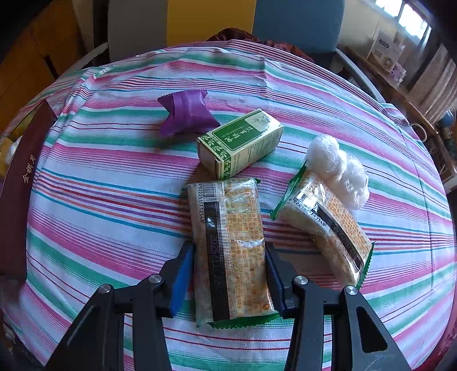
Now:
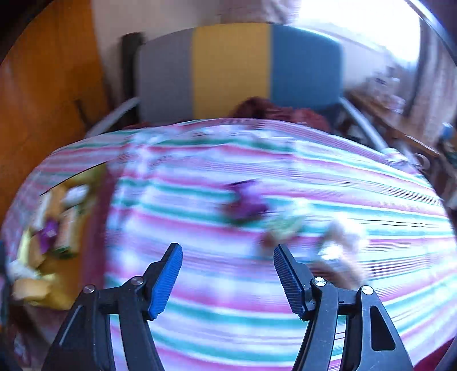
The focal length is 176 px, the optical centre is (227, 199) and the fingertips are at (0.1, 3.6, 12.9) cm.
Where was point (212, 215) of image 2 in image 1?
[135, 138]
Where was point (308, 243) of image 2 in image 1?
[274, 182]
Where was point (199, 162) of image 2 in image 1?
[141, 81]
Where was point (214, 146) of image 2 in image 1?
[164, 64]
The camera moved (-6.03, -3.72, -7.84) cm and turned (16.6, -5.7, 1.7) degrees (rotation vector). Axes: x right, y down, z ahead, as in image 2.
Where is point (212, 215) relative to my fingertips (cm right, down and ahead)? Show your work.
In image 1: (135, 138)
Lens distortion: too large to triangulate
Estimated depth ≈ 25.9 cm
Right of the camera = (x - centre x) × depth / focal length = (212 - 227) × 25.9 / 176 = -2.2 cm
Down from the camera = (y - centre y) × depth / focal length = (215 - 199) × 25.9 / 176 = 2.4 cm
From the fingertips = (right, down, depth) - fingertips = (-2.2, 2.4, 25.9) - (0.1, 3.6, 12.9) = (-2.3, -1.2, 13.0) cm
Between the fingers? no
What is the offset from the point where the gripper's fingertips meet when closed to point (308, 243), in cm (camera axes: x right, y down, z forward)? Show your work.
In image 1: (274, 182)
Lens distortion: too large to triangulate
Estimated depth ≈ 22.4 cm
Right of the camera ≈ 11.5 cm
Down from the camera ≈ 6.2 cm
From the fingertips = (right, down, depth) - fingertips = (11.5, 6.2, 22.4) - (0.1, 3.6, 12.9) = (11.4, 2.6, 9.5) cm
Between the fingers? no
